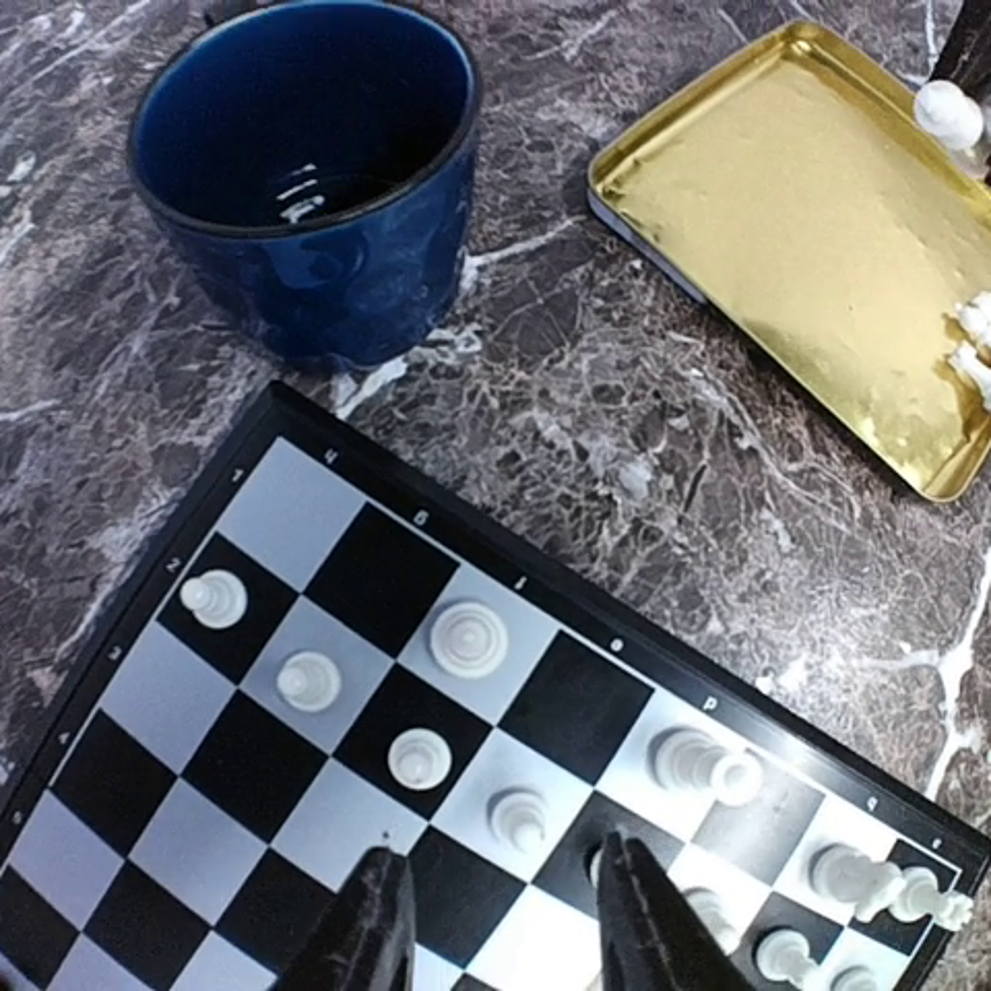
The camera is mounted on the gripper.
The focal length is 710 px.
you're the gripper. is the white pawn at 519,820 less than 0.04 m from your fingertips? Answer yes or no.
No.

